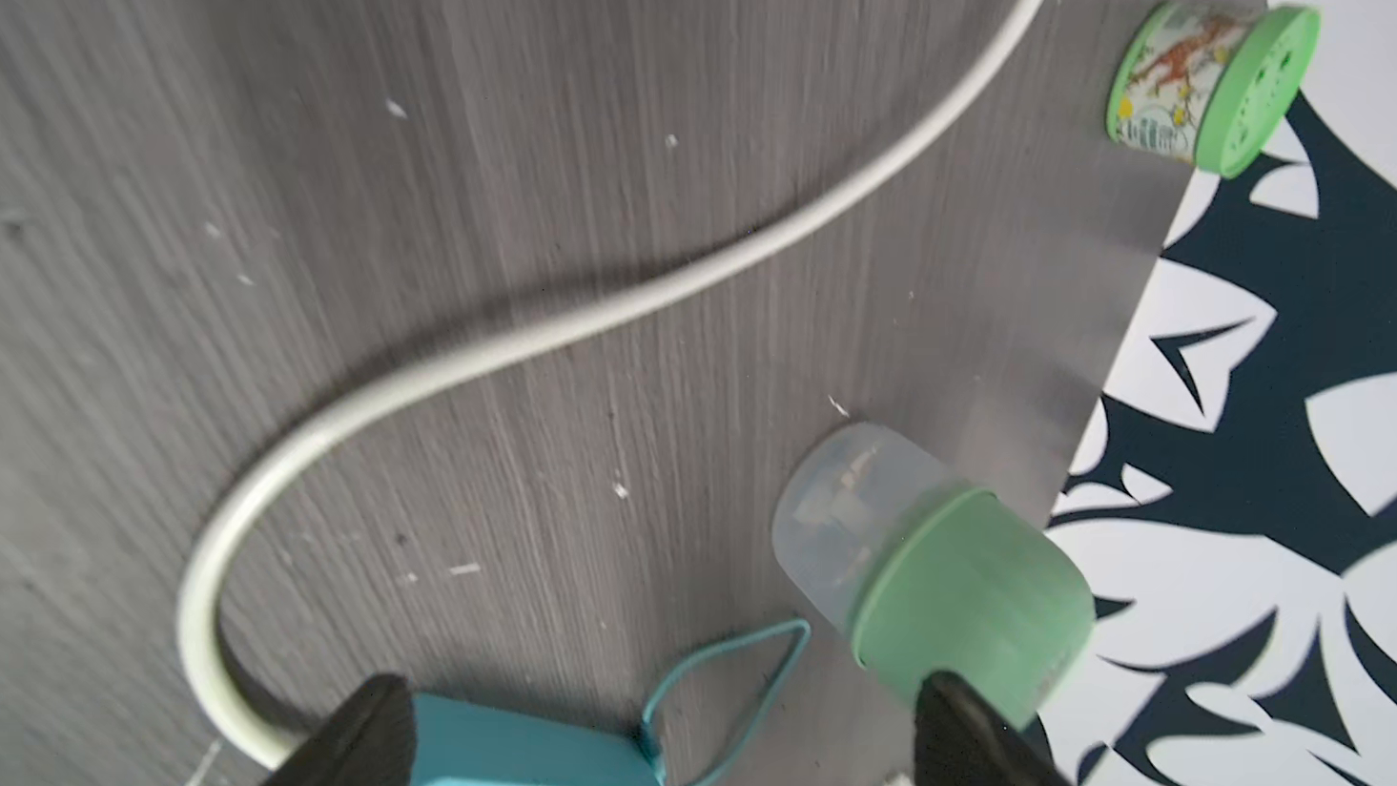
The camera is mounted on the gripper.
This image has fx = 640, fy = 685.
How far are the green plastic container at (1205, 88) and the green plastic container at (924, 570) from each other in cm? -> 23.1 cm
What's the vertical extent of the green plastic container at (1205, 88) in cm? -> 5.3 cm
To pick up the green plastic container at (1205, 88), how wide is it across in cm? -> 7.5 cm
